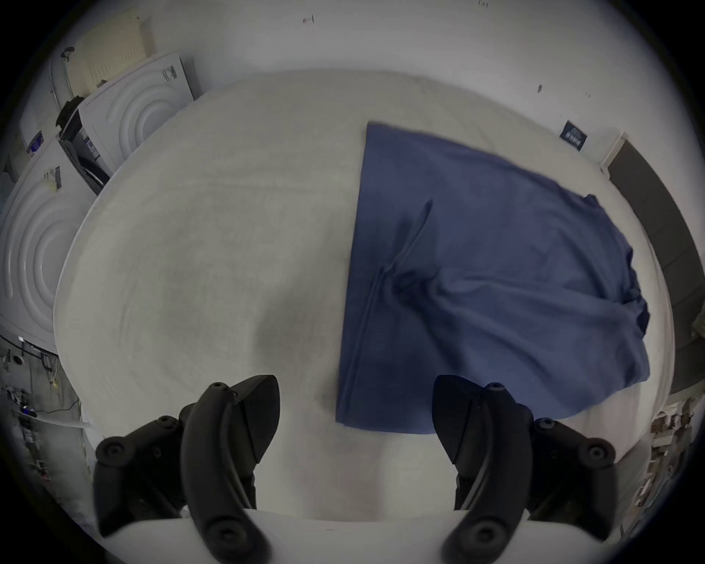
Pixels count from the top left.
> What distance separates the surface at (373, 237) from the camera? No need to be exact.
It's about 17 cm away.
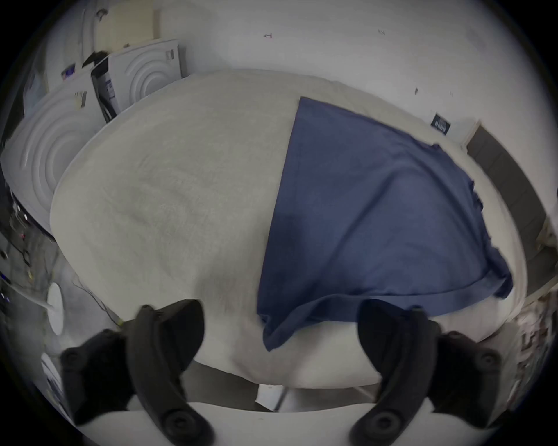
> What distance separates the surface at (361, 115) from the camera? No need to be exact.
It's about 37 cm away.
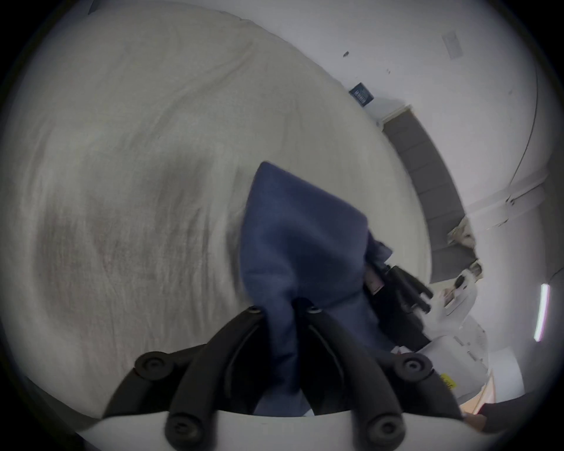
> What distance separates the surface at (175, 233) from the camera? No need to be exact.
It's about 9 cm away.
